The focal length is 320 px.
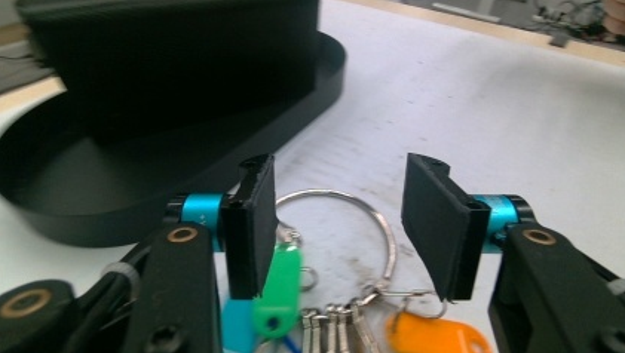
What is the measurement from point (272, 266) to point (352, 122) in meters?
0.157

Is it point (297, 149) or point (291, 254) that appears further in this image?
point (297, 149)

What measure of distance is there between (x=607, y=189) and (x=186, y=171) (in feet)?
0.984

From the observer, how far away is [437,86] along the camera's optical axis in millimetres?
325

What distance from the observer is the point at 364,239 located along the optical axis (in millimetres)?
193

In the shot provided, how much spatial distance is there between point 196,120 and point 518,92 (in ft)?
1.017

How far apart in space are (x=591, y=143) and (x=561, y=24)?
2.722m

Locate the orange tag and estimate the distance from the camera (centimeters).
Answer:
(434, 338), 14.7 centimeters

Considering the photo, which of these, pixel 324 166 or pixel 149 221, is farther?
pixel 324 166

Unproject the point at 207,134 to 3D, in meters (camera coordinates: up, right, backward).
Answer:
(0.034, -0.086, -0.262)

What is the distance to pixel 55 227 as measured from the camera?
0.560ft

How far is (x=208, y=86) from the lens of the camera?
0.254 metres

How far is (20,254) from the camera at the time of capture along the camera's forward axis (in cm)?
18.1

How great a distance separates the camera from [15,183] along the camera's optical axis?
0.206 m

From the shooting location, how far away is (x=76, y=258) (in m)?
0.179

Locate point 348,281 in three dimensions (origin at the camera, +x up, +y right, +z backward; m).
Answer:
(-0.056, 0.019, -0.173)

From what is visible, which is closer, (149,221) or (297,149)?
(149,221)

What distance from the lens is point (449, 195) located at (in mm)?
80

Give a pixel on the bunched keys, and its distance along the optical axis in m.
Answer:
(334, 328), 0.148 m

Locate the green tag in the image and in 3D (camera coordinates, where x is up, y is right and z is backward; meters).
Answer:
[276, 284], at (-0.052, -0.017, -0.155)
